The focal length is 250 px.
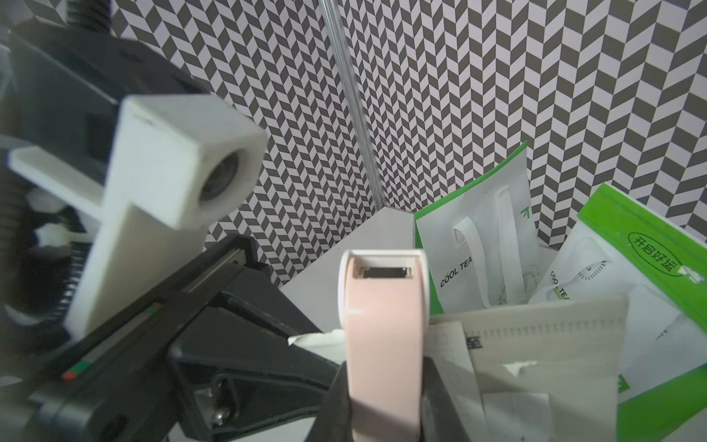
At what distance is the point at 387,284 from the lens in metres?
0.070

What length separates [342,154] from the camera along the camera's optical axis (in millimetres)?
735

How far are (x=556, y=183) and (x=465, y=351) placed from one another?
0.489 metres

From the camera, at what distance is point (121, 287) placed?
79 mm

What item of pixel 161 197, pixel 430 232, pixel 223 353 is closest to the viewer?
pixel 161 197

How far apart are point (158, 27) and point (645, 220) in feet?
2.244

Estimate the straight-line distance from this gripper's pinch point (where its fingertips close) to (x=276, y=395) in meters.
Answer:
0.054

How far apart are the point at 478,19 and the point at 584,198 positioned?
1.116 feet

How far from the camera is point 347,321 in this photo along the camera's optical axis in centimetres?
6.7

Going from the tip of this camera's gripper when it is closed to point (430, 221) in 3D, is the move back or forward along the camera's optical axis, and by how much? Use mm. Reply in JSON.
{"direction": "forward", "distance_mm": 180}

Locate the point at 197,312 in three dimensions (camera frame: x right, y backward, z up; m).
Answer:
(-0.068, -0.097, -0.031)

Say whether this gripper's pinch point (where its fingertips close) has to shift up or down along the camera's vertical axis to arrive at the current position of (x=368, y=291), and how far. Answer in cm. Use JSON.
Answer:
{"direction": "up", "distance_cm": 3.5}

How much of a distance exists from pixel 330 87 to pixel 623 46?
0.563 metres

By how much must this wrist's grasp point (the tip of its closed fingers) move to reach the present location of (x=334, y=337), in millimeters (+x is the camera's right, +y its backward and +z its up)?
(-20, -10, 8)

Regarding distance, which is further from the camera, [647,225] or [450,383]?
[647,225]

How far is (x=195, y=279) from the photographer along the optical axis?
0.109m

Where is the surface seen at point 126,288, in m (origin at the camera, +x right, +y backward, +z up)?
(-0.081, -0.082, -0.018)

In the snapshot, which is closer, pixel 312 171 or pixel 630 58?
pixel 630 58

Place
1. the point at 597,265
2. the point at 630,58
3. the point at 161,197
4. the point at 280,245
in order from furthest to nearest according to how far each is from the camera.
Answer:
the point at 280,245 → the point at 630,58 → the point at 597,265 → the point at 161,197

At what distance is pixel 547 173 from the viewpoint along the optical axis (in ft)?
1.499

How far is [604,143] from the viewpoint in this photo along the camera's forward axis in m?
0.380

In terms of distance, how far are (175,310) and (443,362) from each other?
104 millimetres

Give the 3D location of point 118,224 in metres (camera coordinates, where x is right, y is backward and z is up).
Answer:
(-0.067, -0.065, 0.001)

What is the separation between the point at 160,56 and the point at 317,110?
0.628 metres

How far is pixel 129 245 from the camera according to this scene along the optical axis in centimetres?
7.2

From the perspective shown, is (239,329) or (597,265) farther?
(597,265)

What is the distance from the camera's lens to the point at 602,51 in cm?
33.7
